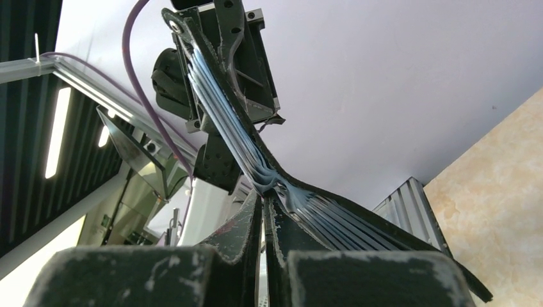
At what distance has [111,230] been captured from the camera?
489.5 cm

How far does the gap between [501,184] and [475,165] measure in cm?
7.8

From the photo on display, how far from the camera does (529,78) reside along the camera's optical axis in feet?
1.65

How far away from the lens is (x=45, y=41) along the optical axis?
1.99m

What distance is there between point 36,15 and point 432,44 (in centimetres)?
238.9

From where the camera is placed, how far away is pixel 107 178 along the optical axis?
438.4 centimetres

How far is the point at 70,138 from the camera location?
3.02m

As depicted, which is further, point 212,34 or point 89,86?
point 89,86

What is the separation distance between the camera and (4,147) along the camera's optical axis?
7.428 feet

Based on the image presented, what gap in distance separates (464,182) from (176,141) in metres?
0.66

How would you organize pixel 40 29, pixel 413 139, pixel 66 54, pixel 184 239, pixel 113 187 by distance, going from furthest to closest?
pixel 113 187, pixel 40 29, pixel 66 54, pixel 413 139, pixel 184 239

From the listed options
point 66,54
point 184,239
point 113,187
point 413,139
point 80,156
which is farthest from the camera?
point 113,187

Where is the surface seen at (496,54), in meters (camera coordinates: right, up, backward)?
(0.410, 0.185, -0.499)

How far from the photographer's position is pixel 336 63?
0.57 metres

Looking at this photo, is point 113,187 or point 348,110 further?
point 113,187

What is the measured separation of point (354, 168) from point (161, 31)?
21.86 inches

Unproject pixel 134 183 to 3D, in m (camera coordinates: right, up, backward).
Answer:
(-2.163, -0.440, -4.352)

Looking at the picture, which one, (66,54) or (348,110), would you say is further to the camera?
(66,54)

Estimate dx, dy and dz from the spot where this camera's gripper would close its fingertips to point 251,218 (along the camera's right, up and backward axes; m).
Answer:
(-0.003, -0.002, 0.050)

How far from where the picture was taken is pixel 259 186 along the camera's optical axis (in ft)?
0.43

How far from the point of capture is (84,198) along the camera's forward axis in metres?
4.08

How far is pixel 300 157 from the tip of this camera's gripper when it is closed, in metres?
0.56

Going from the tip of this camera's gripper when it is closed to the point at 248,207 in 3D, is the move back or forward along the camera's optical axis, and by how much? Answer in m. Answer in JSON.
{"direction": "back", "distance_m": 0.037}

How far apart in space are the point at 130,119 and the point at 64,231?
13.216ft

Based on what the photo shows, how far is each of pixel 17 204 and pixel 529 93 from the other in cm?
394.8

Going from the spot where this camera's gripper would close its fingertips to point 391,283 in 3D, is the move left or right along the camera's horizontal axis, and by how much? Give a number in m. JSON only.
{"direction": "right", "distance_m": 0.018}

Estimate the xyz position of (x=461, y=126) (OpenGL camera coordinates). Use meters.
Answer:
(0.397, 0.061, -0.573)
